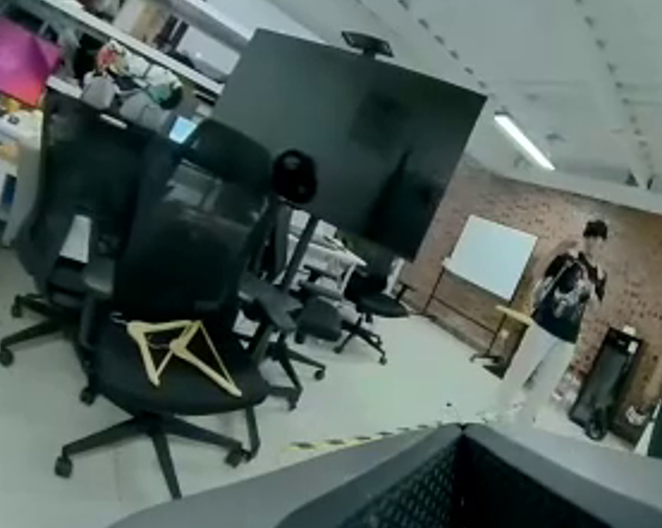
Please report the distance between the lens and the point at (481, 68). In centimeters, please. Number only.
306.7

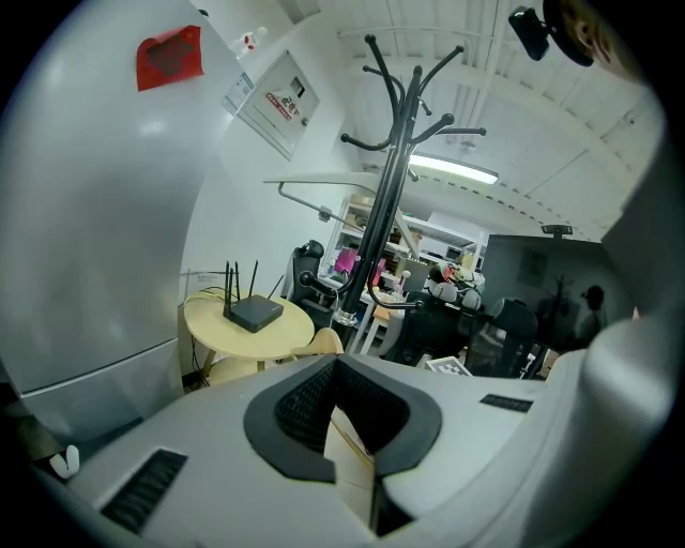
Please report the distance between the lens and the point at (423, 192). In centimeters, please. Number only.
250.9

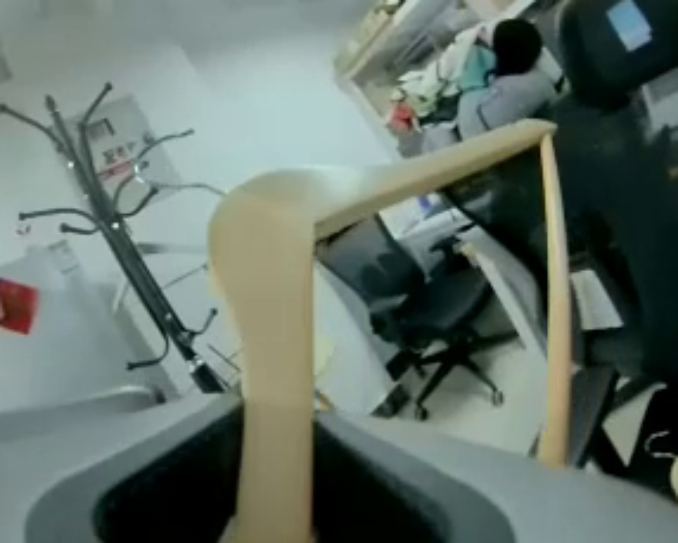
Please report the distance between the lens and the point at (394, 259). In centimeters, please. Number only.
199.2

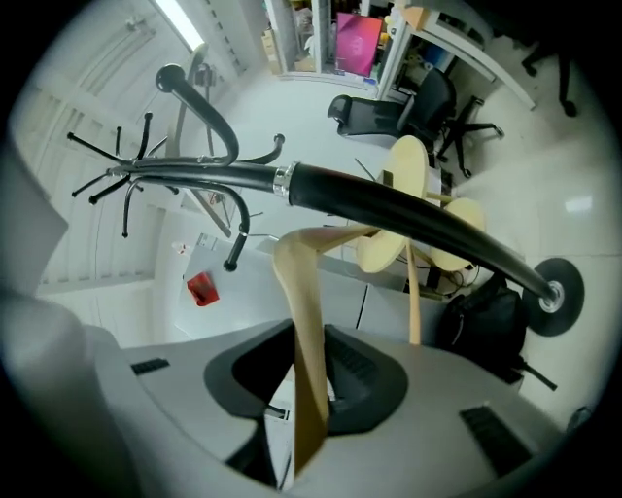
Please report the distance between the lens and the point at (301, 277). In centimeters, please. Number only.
12.3

